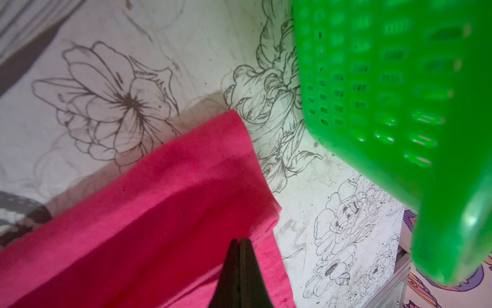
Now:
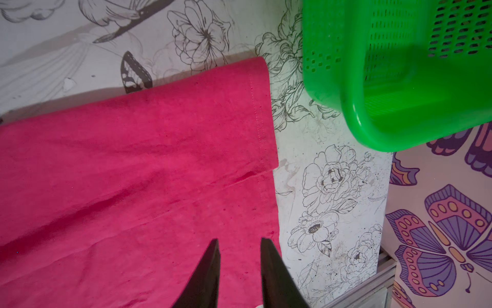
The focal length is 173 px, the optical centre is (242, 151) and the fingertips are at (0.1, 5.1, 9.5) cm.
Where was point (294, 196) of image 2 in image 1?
[306, 252]
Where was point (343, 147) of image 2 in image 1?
[359, 177]
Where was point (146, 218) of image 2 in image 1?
out of view
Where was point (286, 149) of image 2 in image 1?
[290, 209]
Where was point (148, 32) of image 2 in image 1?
[5, 135]
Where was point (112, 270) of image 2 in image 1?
out of view
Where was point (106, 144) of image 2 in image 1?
out of view
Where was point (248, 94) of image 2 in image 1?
[221, 167]
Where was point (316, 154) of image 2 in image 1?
[327, 199]
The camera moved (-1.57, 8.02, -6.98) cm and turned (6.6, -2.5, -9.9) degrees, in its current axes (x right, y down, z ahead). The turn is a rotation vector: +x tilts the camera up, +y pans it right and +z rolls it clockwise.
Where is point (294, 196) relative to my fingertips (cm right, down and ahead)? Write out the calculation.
Same point in image 1: (306, 252)
Lens distortion: small
Corrected for the turn = (306, 252) rotated by (-6.6, 2.5, 9.9) degrees = (298, 294)
Disparity in y = 294 - 196 = 98 px
Pixels from centre = 294 - 151 = 143 px
Depth = (focal length * move down - pixels from centre * move ahead) / disparity = (173 * 8.02 - 143 * (-6.98)) / 98 = (1387.46 - (-998.14)) / 98 = 2385.6 / 98 = 24.3 cm
Right of the camera ≈ 7.4 cm
Down from the camera ≈ 6.0 cm
From the fingertips = (right, down, depth) - fingertips = (7.4, 6.0, 24.3) - (0.1, 5.1, 9.5) = (7.3, 0.9, 14.8) cm
Would closing now pinch that exact spot? no
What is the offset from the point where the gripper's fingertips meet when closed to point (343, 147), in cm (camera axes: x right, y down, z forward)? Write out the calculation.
Same point in image 1: (359, 177)
Lens distortion: small
Corrected for the turn = (359, 177) rotated by (-6.6, 2.5, 9.9) degrees = (366, 221)
Disparity in y = 221 - 147 = 74 px
Pixels from centre = 221 - 151 = 70 px
Depth = (focal length * move down - pixels from centre * move ahead) / disparity = (173 * 8.02 - 70 * (-6.98)) / 74 = (1387.46 - (-488.6)) / 74 = 1876.06 / 74 = 25.4 cm
Right of the camera = (x - centre x) * depth / focal length = (343 - 242) * 25.4 / 173 = 14.8 cm
Down from the camera = (y - centre y) * depth / focal length = (147 - 151) * 25.4 / 173 = -0.6 cm
From the fingertips = (right, down, depth) - fingertips = (14.8, -0.6, 25.4) - (0.1, 5.1, 9.5) = (14.7, -5.7, 15.9) cm
Would closing now pinch that exact spot? no
